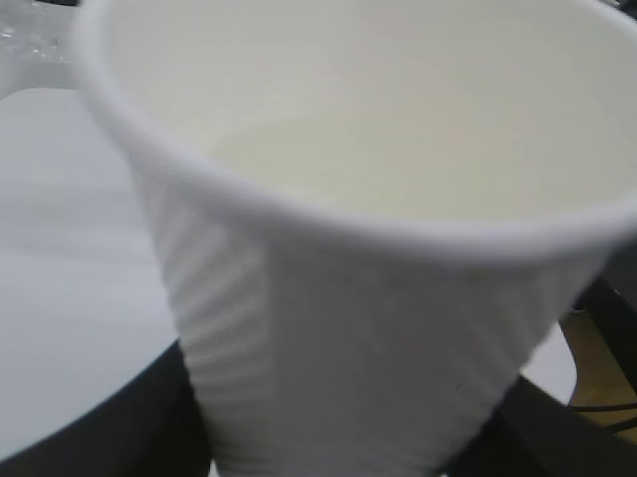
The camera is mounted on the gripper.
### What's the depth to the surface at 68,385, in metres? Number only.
0.277

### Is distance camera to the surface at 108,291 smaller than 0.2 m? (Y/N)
N

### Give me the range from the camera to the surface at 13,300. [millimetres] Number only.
328

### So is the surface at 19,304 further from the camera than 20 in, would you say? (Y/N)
N

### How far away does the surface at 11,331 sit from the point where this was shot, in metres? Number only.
0.306

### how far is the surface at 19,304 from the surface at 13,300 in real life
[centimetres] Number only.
0.6

